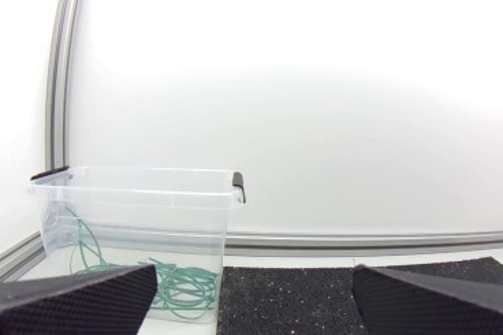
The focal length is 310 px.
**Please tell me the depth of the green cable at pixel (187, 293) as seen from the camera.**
Estimated at 35.8 centimetres.

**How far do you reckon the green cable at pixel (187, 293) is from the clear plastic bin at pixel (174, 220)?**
Close to 9.9 centimetres.

